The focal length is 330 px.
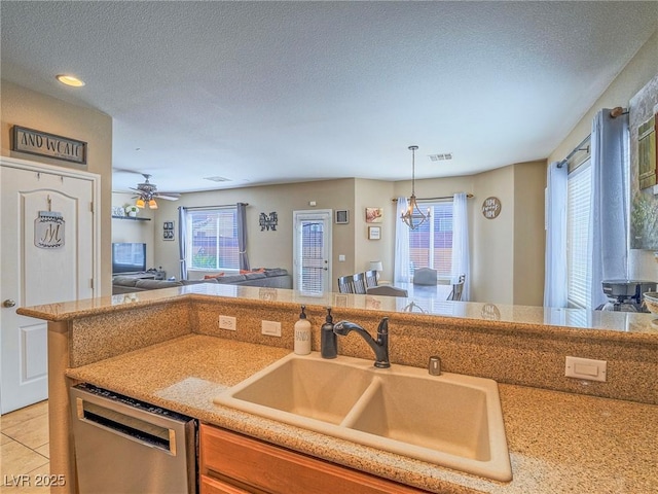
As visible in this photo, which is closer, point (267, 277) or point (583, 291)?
point (583, 291)

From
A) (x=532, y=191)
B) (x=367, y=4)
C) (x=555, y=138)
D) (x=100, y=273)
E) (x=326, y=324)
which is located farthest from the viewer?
(x=532, y=191)

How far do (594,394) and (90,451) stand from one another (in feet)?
6.02

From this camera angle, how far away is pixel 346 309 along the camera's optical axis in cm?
145

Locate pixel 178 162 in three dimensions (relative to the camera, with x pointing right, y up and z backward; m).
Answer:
(-2.38, 1.34, -5.26)

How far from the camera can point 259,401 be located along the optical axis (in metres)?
1.21

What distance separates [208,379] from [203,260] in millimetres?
7588

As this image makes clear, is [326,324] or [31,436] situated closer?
[326,324]

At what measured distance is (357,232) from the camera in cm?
639

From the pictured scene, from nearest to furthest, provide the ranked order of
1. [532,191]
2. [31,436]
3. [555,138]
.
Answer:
[31,436]
[555,138]
[532,191]

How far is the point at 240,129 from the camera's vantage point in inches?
147

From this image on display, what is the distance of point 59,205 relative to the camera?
2.94 m

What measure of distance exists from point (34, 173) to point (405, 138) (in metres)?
3.65

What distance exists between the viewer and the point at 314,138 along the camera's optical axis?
404 cm

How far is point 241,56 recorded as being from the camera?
2270 mm

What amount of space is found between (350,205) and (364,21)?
15.0 feet

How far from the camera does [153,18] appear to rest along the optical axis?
1892mm

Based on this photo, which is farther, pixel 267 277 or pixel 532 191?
pixel 267 277

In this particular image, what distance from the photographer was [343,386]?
1344 mm

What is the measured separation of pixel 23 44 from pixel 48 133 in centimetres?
91

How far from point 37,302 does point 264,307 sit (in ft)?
8.07

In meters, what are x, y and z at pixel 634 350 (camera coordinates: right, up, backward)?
(0.97, -0.33, -1.06)

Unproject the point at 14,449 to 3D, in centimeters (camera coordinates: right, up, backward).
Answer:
(-208, -134, -220)
